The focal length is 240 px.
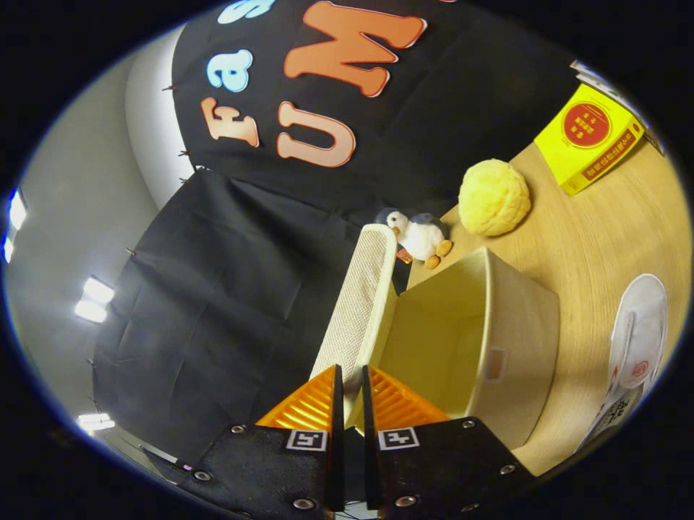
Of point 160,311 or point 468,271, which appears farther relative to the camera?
point 160,311

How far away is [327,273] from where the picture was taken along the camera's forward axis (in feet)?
3.355

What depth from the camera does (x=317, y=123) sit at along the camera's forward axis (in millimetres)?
615

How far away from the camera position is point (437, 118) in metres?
0.482

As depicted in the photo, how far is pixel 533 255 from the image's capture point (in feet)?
1.012

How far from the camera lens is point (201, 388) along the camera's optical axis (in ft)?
2.550

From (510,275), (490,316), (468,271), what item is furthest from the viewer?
(468,271)

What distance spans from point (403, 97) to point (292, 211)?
74.5 centimetres

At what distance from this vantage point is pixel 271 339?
910mm

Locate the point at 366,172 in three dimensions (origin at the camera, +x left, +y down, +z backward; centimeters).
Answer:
(-6.9, -35.7, -78.4)

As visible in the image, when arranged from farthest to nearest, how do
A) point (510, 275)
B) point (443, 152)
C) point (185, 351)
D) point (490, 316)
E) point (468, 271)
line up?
point (185, 351), point (443, 152), point (468, 271), point (510, 275), point (490, 316)

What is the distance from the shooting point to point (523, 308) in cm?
17.7

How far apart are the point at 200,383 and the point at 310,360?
556 mm

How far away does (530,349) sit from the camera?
0.523 feet

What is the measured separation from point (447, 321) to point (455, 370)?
0.338 ft

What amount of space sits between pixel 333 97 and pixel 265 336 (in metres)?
1.022

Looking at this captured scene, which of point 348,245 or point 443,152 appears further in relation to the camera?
point 348,245

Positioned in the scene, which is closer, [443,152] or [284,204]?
[443,152]

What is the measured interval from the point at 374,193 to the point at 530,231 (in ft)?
2.091

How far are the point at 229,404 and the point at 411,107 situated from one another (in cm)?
142.7

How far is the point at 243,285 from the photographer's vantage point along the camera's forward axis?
3.149ft

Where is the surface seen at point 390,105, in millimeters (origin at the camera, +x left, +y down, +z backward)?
(-112, -474, -491)

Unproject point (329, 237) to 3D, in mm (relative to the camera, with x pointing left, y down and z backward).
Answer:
(78, -116, -1042)
